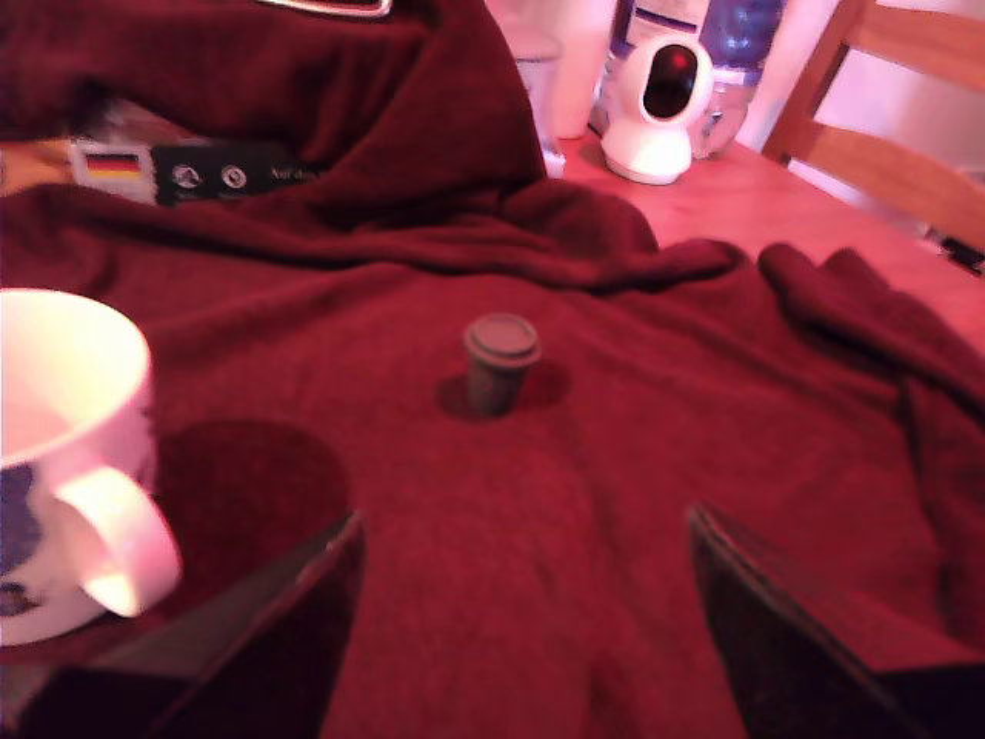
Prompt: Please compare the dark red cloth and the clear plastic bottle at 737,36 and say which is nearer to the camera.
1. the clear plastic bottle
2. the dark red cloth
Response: 2. the dark red cloth

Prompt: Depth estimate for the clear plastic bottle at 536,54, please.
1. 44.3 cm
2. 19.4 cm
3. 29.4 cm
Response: 1. 44.3 cm

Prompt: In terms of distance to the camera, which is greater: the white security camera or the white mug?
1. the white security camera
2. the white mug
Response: 1. the white security camera

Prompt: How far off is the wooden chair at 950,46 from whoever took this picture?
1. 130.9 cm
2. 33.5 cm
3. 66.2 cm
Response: 3. 66.2 cm

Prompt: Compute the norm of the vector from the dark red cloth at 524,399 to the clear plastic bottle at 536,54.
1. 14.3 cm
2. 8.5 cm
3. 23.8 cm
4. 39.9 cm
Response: 3. 23.8 cm

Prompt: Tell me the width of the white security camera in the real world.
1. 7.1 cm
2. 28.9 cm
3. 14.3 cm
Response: 1. 7.1 cm

